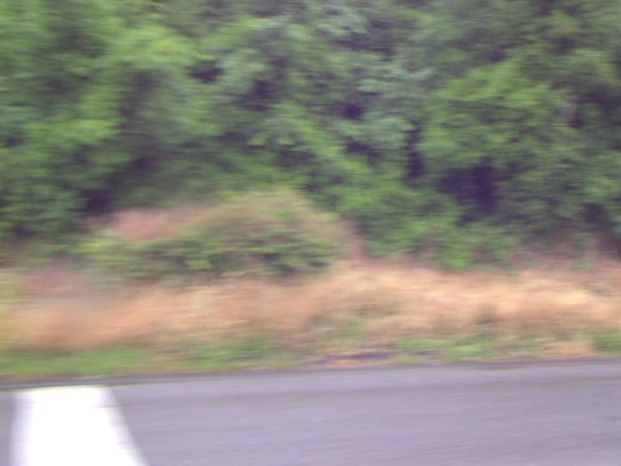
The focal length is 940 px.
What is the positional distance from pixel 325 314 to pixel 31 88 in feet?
24.4

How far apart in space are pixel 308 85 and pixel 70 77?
419cm

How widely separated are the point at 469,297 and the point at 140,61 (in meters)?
6.14

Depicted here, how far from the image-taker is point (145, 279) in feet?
26.6

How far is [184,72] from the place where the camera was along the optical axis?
14037mm

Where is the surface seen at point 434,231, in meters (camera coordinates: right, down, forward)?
(1.95, -0.02, 14.65)

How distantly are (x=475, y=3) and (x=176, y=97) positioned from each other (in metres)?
5.67

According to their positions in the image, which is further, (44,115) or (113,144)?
(44,115)

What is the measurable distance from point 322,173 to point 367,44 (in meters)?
4.07

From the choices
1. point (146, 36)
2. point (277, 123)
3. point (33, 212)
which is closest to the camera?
point (146, 36)

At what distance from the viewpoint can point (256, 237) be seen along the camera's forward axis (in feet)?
28.2

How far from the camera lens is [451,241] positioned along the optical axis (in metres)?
14.5

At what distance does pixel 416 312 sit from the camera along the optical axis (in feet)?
27.7

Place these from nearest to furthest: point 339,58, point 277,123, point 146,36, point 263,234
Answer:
point 263,234 < point 146,36 < point 277,123 < point 339,58

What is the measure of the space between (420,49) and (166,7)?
14.2 ft

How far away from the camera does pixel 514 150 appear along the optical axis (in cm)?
1472

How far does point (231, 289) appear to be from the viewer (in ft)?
26.3

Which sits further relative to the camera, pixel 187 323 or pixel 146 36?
pixel 146 36

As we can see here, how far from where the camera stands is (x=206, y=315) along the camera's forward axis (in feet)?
25.5

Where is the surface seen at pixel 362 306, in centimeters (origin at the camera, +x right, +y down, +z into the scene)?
(47, 63, 837)

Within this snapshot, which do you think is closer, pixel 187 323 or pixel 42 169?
pixel 187 323

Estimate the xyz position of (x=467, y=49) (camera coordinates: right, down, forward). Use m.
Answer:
(2.97, -3.32, 17.37)

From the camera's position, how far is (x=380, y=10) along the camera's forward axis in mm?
17150
